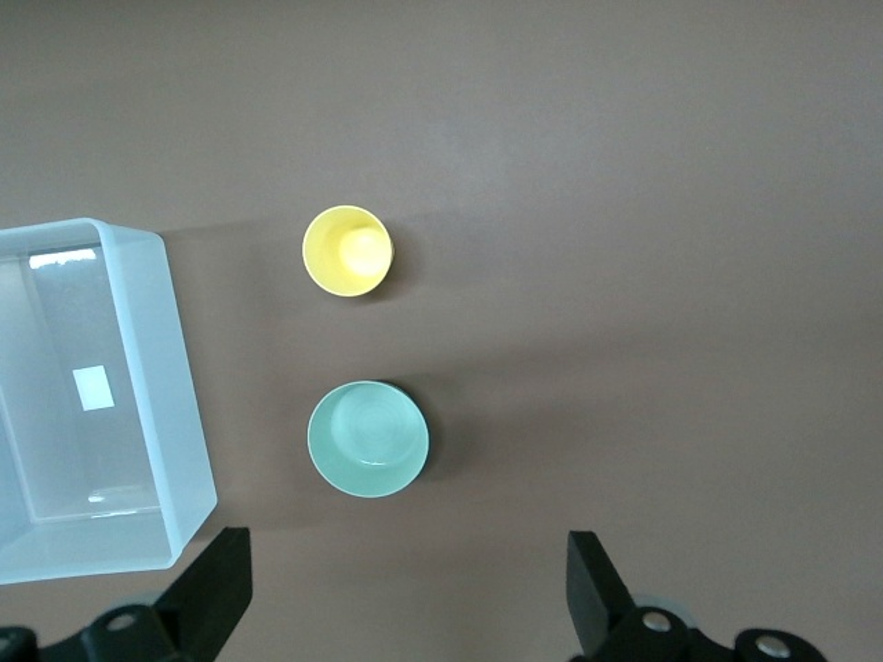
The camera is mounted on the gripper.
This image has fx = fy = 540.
- If the gripper wants to line up with the cup, which way should it move laterally?
- Left.
- Hey, is the bowl at [369, 439] off to the left of your fingertips? Answer yes or no.
- Yes.
- If someone slid the bowl at [369, 439] over to the cup, would it travel up or down in the frame?
- Up.
